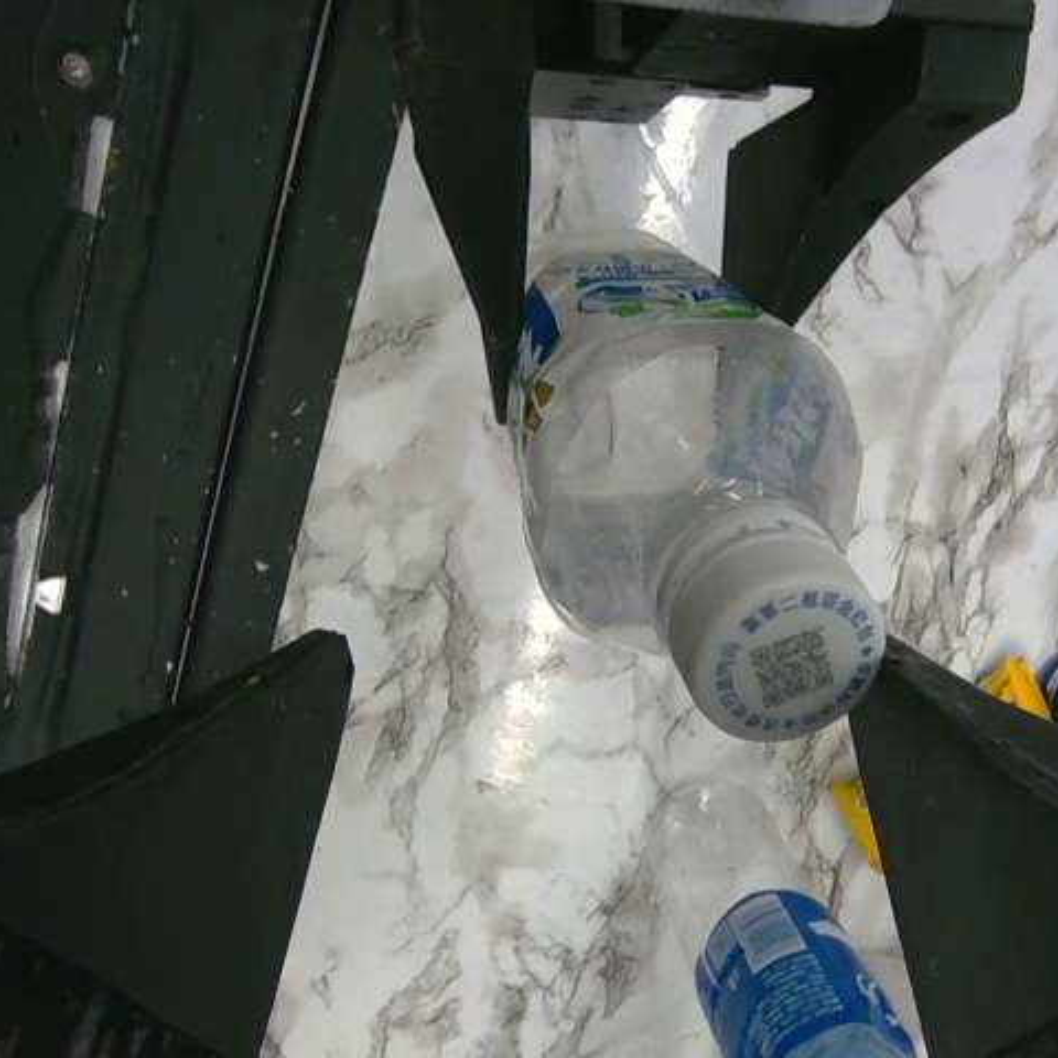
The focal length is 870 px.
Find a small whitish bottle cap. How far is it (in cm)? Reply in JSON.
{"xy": [776, 638], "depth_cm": 11.9}
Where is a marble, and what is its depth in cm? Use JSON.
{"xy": [1050, 505], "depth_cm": 42.9}
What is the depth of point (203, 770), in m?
0.10
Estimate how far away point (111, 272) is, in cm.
33.6
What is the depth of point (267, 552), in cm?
37.7
